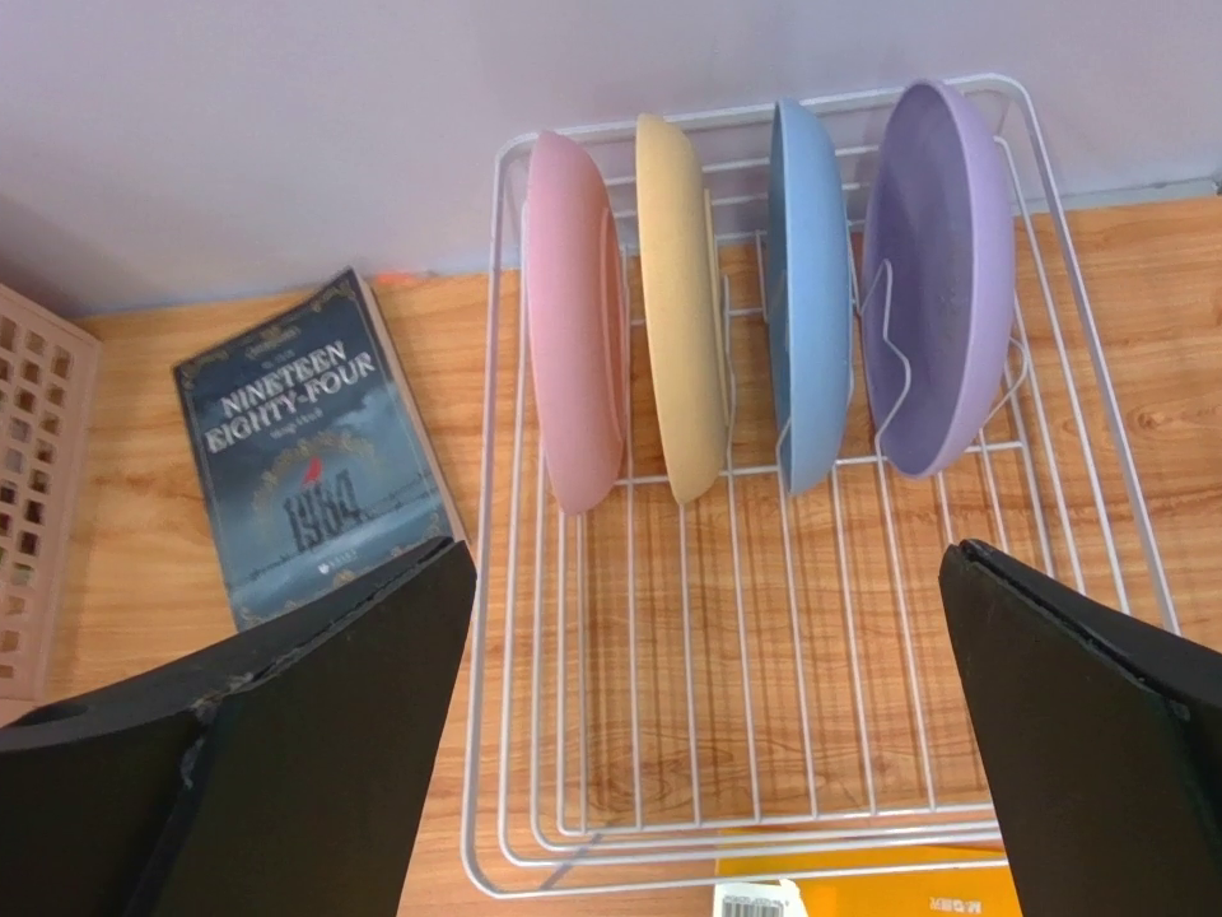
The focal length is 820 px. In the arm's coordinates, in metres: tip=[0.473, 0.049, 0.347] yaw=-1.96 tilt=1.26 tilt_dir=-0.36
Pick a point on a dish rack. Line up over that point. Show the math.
Dish rack: pixel (717, 721)
Going straight down, the gripper lands at: (764, 702)
Gap right in the picture ≈ -0.027 m
Gap up in the picture ≈ -0.010 m
Picture right, in the arm's axes = (cos(yaw), sin(yaw)) = (cos(-1.96), sin(-1.96)) = (-0.379, -0.925)
Picture up, in the arm's axes = (-sin(yaw), cos(yaw)) = (0.925, -0.379)
Move = gap right · picture right + gap up · picture up = -0.027 · (-0.379, -0.925) + (-0.010) · (0.925, -0.379) = (0.001, 0.029) m
New position = tip + move = (0.473, 0.049) + (0.001, 0.029) = (0.474, 0.078) m
Length of the move = √(0.001² + 0.029²) = 0.029 m
Lined up before moving (within 0.02 m)? 0.029 ≥ 0.02, so no
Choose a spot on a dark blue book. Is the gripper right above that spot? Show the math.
Dark blue book: pixel (321, 479)
Going straight down, the gripper lands at: (764, 702)
Gap right in the picture ≈ -0.273 m
Gap up in the picture ≈ 0.136 m
Picture right, in the arm's axes = (cos(yaw), sin(yaw)) = (cos(-1.96), sin(-1.96)) = (-0.379, -0.925)
Picture up, in the arm's axes = (-sin(yaw), cos(yaw)) = (0.925, -0.379)
Move = gap right · picture right + gap up · picture up = -0.273 · (-0.379, -0.925) + 0.136 · (0.925, -0.379) = (0.229, 0.201) m
New position = tip + move = (0.473, 0.049) + (0.229, 0.201) = (0.702, 0.250) m
Length of the move = √(0.229² + 0.201²) = 0.305 m
Lined up (within 0.02 m)? 0.305 ≥ 0.02, so no
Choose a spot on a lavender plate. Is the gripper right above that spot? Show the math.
Lavender plate: pixel (937, 256)
Going straight down, the gripper lands at: (764, 702)
Gap right in the picture ≈ 0.093 m
Gap up in the picture ≈ 0.194 m
Picture right, in the arm's axes = (cos(yaw), sin(yaw)) = (cos(-1.96), sin(-1.96)) = (-0.379, -0.925)
Picture up, in the arm's axes = (-sin(yaw), cos(yaw)) = (0.925, -0.379)
Move = gap right · picture right + gap up · picture up = 0.093 · (-0.379, -0.925) + 0.194 · (0.925, -0.379) = (0.144, -0.160) m
New position = tip + move = (0.473, 0.049) + (0.144, -0.160) = (0.617, -0.111) m
Length of the move = √(0.144² + (-0.160)²) = 0.215 m
Lined up (within 0.02 m)? 0.215 ≥ 0.02, so no
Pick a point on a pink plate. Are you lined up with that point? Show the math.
Pink plate: pixel (569, 250)
Going straight down, the gripper lands at: (764, 702)
Gap right in the picture ≈ -0.072 m
Gap up in the picture ≈ 0.172 m
Picture right, in the arm's axes = (cos(yaw), sin(yaw)) = (cos(-1.96), sin(-1.96)) = (-0.379, -0.925)
Picture up, in the arm's axes = (-sin(yaw), cos(yaw)) = (0.925, -0.379)
Move = gap right · picture right + gap up · picture up = -0.072 · (-0.379, -0.925) + 0.172 · (0.925, -0.379) = (0.186, 0.001) m
New position = tip + move = (0.473, 0.049) + (0.186, 0.001) = (0.659, 0.050) m
Length of the move = √(0.186² + 0.001²) = 0.186 m
Lined up (within 0.02 m)? 0.186 ≥ 0.02, so no
